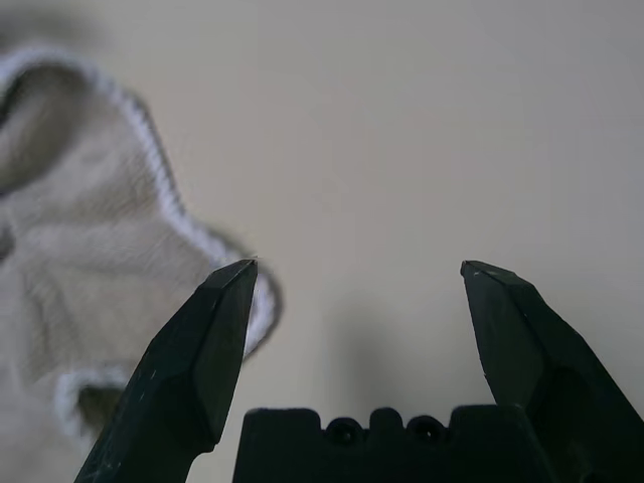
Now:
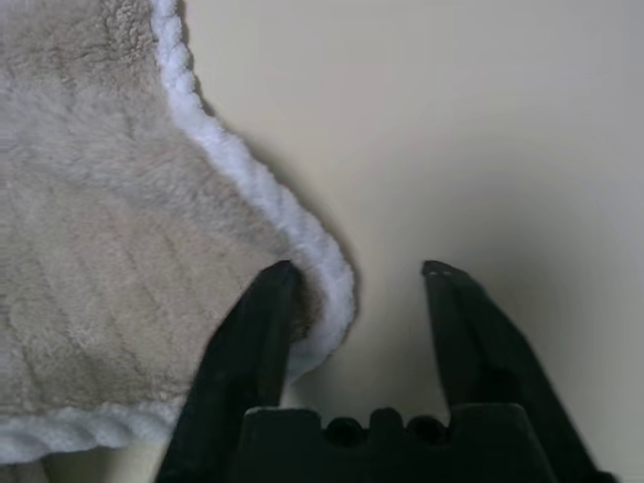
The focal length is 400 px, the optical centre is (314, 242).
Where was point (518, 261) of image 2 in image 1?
[378, 251]
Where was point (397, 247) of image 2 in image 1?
[302, 260]
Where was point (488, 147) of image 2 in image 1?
[343, 195]
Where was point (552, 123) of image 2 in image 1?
[377, 174]
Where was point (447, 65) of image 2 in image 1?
[309, 161]
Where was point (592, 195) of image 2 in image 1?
[413, 205]
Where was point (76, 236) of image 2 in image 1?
[115, 299]
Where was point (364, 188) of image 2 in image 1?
[275, 233]
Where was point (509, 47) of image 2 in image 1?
[343, 143]
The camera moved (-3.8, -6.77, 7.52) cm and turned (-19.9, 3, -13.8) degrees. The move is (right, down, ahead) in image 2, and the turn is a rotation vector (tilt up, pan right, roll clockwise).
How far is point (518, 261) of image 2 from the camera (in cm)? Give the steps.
In image 1: (378, 251)
Lens distortion: small
Without the rotation = (378, 251) rotated by (19.9, -3, 13.8) degrees = (372, 123)
Shift in x = 372 - 518 = -146 px
Pixels from centre = 372 - 314 = 58 px
Depth = (focal length · move right - pixels from centre · move ahead) / shift = (400 · (-3.8) - 58 · 7.52) / (-146) = (-1520 - 436.16) / (-146) = -1956.16 / (-146) = 13.4 cm
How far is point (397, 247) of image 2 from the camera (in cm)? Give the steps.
In image 1: (302, 260)
Lens distortion: small
Without the rotation = (302, 260) rotated by (19.9, -3, 13.8) degrees = (293, 112)
Shift in y = 112 - 247 = -135 px
Pixels from centre = 112 - 242 = -130 px
Depth = (focal length · move down - pixels from centre · move ahead) / shift = (400 · (-6.77) - (-130) · 7.52) / (-135) = (-2708 - (-977.6)) / (-135) = -1730.4 / (-135) = 12.8 cm
